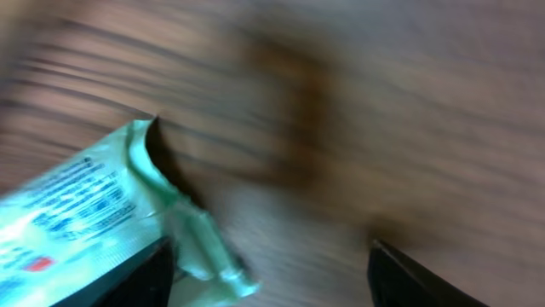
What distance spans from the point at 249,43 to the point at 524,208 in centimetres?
11.0

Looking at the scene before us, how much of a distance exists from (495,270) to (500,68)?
0.245 ft

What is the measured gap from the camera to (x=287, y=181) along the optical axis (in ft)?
0.32

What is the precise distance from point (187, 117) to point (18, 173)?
70 millimetres

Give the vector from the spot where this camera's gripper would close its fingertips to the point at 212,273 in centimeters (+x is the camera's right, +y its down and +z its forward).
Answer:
(-2.1, 1.0, 0.7)

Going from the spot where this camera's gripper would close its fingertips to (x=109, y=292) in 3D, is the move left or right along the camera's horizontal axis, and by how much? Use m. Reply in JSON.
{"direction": "left", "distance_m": 0.035}

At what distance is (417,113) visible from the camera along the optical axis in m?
0.09

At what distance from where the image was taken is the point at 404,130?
9.1cm

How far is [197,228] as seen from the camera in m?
0.10

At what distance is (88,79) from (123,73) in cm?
1.3

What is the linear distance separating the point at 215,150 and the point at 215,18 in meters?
0.04

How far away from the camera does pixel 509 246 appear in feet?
0.33

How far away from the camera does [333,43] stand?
0.277 ft

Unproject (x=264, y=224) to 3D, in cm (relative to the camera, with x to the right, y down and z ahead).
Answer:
(-0.2, 2.7, 10.3)

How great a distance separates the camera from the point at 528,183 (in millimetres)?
94

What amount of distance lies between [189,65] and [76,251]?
7.0 centimetres

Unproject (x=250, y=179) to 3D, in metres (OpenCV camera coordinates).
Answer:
(-0.007, 0.010, 0.098)

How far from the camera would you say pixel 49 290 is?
0.294 feet

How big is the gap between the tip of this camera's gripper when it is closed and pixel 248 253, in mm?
15

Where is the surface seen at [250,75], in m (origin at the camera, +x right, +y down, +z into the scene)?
(-0.006, -0.025, 0.088)

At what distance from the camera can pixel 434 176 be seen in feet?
0.31

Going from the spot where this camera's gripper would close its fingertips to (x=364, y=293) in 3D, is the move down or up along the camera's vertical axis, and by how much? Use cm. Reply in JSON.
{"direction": "down", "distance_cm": 2.2}
